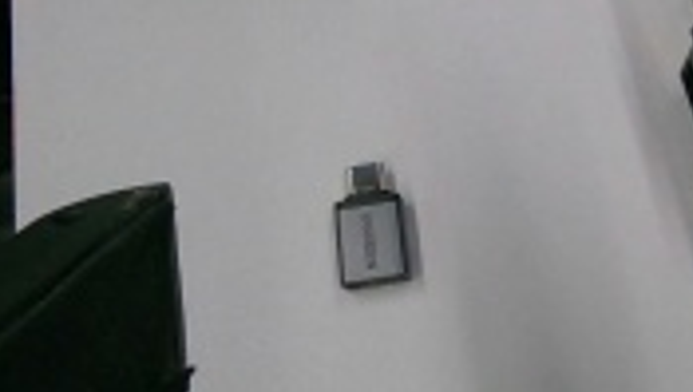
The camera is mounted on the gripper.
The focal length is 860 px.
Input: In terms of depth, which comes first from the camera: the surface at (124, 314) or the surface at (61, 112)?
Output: the surface at (124, 314)
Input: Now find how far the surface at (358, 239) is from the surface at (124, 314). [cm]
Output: 10.5cm
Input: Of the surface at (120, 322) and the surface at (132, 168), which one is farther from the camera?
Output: the surface at (132, 168)
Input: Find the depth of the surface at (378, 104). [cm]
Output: 20.1cm
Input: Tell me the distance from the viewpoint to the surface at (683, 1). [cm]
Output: 19.3cm
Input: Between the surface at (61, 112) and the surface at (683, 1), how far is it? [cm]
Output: 15.0cm
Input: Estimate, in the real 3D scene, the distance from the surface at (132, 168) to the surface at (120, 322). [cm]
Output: 13.2cm
